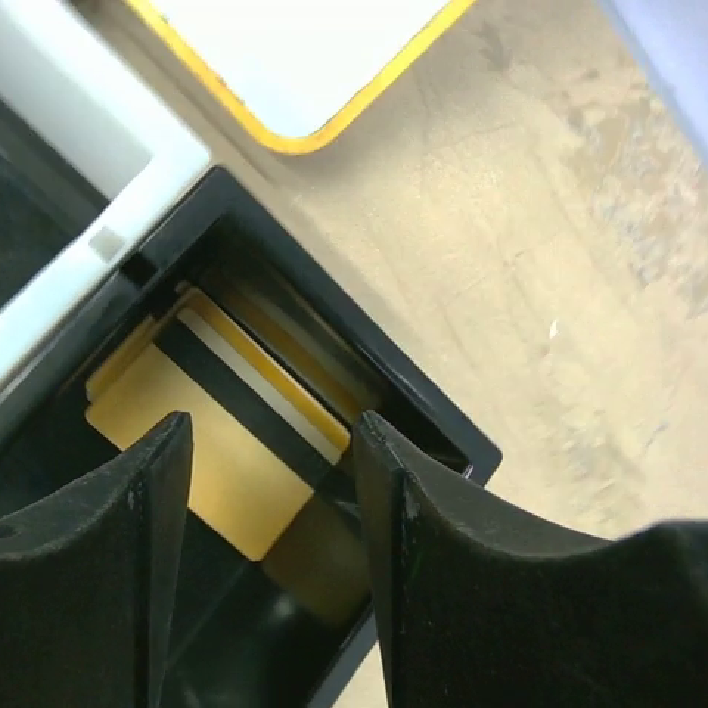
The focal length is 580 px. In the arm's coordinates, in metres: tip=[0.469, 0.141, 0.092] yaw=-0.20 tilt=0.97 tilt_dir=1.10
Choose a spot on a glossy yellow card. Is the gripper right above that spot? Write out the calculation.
Glossy yellow card: pixel (239, 465)
Going straight down, the gripper lands at: (208, 410)
Gap right in the image ≈ 0.012 m
Gap up in the image ≈ -0.021 m
Image right, in the arm's axes = (cos(yaw), sin(yaw)) = (cos(-0.20), sin(-0.20)) = (0.980, -0.199)
Image up, in the arm's axes = (-sin(yaw), cos(yaw)) = (0.199, 0.980)
Move = gap right · image right + gap up · image up = 0.012 · (0.980, -0.199) + (-0.021) · (0.199, 0.980) = (0.008, -0.023) m
Target = tip + move = (0.469, 0.141) + (0.008, -0.023) = (0.477, 0.118) m
Distance to move = √(0.008² + (-0.023)²) = 0.024 m
Lined up (within 0.02 m)? 0.024 ≥ 0.02, so no
